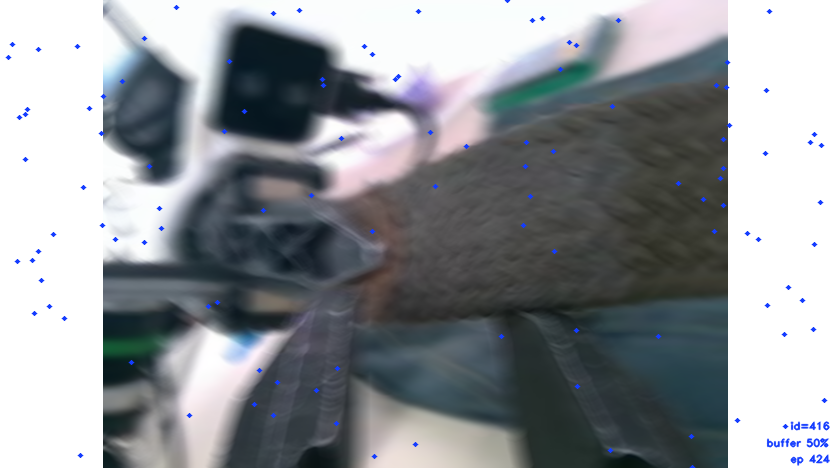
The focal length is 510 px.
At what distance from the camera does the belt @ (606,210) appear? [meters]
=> 0.079m
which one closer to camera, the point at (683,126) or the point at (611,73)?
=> the point at (683,126)
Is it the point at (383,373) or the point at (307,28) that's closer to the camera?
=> the point at (307,28)
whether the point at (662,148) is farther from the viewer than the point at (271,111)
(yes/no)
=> no
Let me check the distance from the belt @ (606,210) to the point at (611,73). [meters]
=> 0.502m
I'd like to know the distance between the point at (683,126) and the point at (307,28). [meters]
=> 0.143m
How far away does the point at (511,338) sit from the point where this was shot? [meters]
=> 0.094m
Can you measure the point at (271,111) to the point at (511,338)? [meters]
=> 0.133m
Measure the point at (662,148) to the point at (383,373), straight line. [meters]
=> 0.301m
